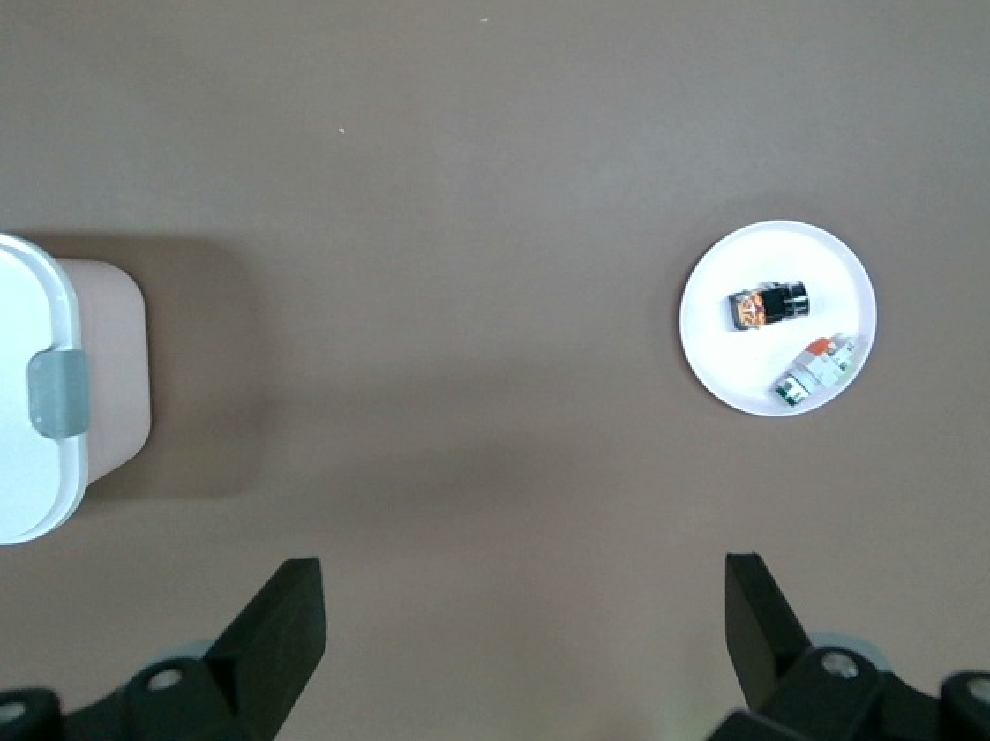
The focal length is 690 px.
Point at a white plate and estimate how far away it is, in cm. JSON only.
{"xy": [735, 362], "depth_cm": 65.6}
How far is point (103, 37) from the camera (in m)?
0.629
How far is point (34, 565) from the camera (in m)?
0.679
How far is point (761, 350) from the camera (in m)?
0.655
